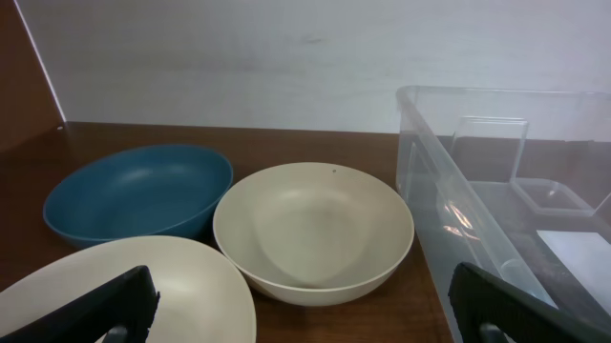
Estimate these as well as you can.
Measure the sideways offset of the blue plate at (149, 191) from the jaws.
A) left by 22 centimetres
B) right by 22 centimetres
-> A
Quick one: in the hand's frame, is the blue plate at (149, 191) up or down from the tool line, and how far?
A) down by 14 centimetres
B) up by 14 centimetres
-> A
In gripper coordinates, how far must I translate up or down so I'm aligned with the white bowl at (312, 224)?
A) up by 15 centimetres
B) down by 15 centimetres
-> B
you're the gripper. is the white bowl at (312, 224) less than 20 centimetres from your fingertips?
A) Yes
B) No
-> B
